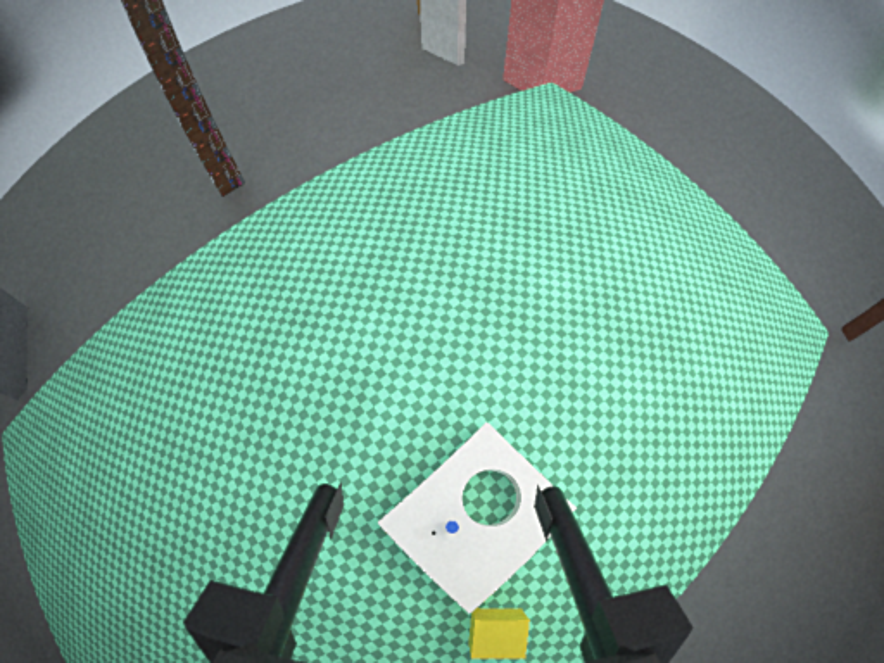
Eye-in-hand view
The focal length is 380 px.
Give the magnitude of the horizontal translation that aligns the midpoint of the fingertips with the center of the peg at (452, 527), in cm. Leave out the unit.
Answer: 3.0
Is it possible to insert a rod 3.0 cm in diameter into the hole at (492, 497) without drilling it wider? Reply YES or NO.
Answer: YES
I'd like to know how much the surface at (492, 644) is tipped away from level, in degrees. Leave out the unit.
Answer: 0
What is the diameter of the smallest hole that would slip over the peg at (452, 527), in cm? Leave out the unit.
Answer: 1.2
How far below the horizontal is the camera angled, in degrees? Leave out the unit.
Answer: 65
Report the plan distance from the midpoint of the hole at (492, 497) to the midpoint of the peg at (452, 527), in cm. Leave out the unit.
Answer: 4.5
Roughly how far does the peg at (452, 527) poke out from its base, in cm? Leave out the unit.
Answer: 1.2
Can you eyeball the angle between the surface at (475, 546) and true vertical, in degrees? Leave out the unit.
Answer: 90
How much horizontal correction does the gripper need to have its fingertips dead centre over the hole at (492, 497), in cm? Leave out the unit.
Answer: 4.6
